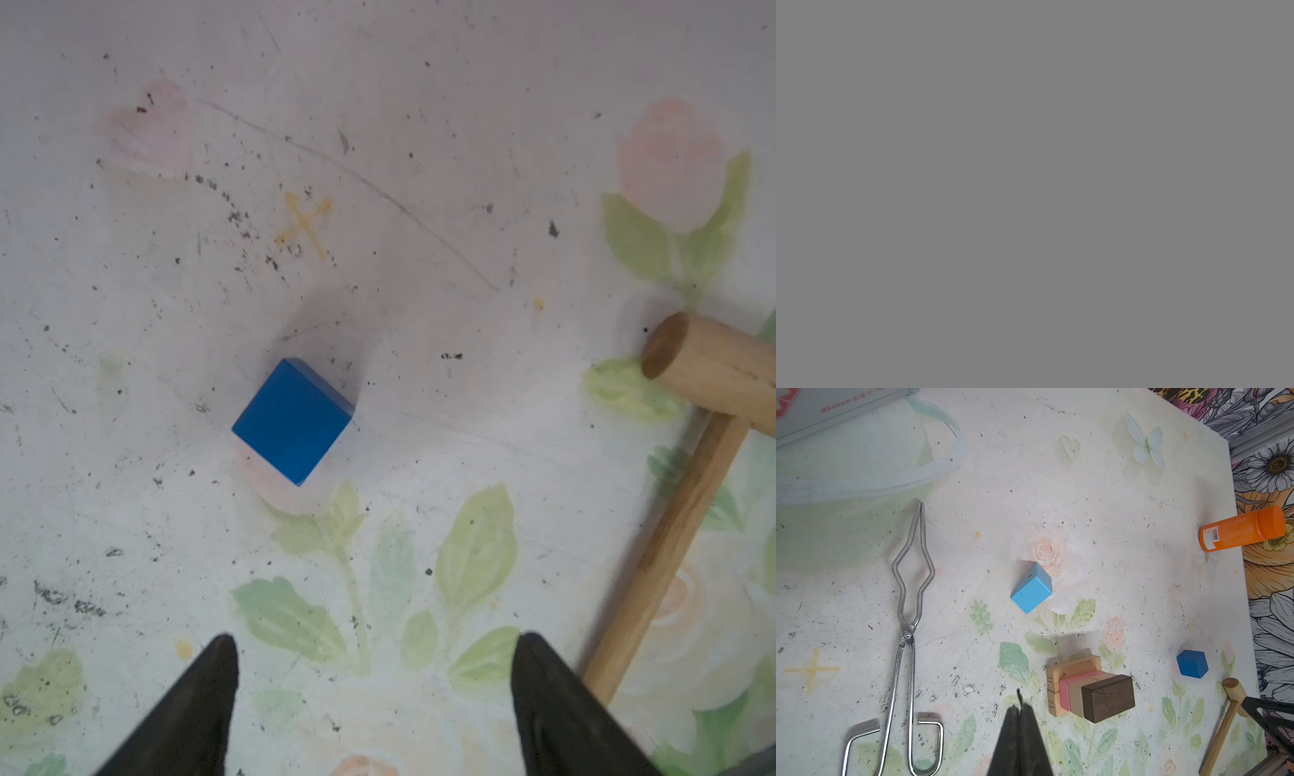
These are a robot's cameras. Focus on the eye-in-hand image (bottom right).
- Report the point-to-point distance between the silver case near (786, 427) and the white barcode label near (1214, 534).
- 24.1 inches.
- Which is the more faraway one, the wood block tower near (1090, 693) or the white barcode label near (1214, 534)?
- The white barcode label.
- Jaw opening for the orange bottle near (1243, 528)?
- 2.0 inches.
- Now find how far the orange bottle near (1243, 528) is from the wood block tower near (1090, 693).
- 16.5 inches.
